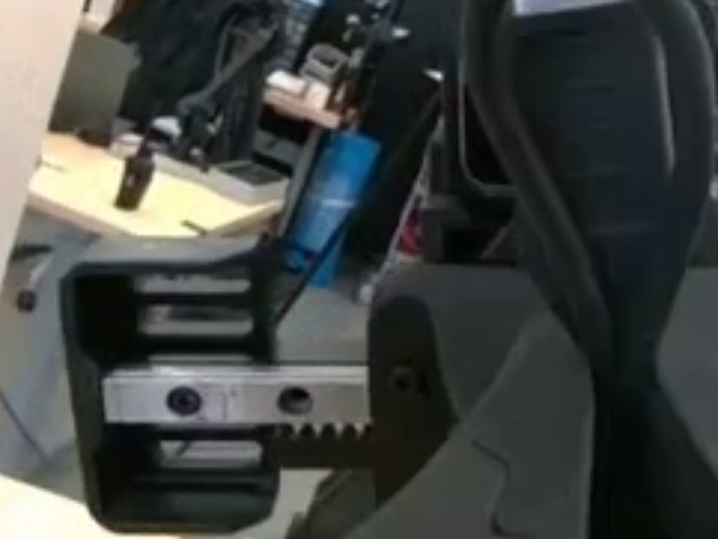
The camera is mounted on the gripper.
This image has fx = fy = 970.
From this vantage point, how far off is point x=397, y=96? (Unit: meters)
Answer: Around 4.263 meters.
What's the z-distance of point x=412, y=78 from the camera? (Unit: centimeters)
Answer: Roughly 426.9 centimeters from the viewpoint.
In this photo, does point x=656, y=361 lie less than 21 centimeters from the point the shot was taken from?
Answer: Yes
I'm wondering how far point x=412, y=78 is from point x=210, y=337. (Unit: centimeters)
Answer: approx 417.1 centimeters
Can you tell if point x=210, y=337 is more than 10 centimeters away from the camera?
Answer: Yes
